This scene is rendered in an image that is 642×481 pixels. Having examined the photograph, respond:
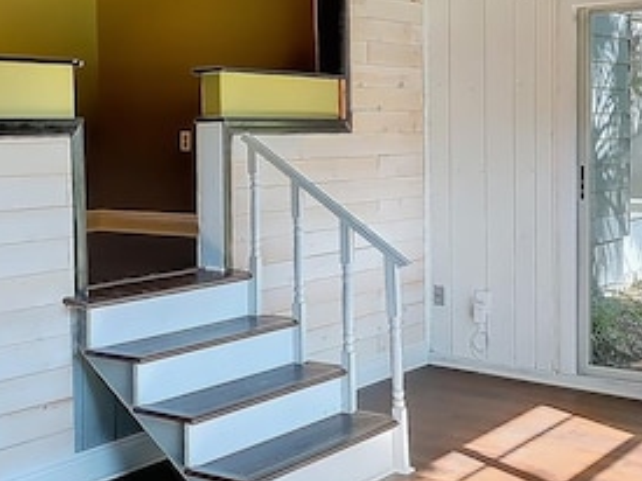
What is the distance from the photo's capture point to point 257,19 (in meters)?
5.66

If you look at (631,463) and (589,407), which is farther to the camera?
(589,407)

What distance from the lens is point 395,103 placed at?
5652mm

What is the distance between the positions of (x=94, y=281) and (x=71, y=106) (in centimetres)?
89

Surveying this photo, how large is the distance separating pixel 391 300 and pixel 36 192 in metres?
1.38

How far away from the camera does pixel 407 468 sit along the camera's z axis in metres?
4.22

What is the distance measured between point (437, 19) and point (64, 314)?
2855mm

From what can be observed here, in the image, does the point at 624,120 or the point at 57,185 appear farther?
the point at 624,120

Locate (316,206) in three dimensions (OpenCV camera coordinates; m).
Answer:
(-0.02, -0.16, 5.17)

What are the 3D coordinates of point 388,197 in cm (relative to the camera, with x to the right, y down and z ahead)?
(36, -23, 566)

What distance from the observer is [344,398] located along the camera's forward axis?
4.30 metres

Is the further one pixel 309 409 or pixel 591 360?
pixel 591 360

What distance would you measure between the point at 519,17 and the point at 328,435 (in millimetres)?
2596

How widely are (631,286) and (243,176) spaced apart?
7.01 feet

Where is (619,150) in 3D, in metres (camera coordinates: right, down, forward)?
(1.50, -0.45, 5.41)

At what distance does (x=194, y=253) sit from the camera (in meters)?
5.37

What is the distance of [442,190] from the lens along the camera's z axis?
589 cm

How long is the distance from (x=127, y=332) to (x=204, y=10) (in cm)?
244

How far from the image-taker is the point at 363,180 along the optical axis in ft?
17.9

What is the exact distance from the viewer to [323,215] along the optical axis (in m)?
5.21

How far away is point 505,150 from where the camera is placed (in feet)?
18.5
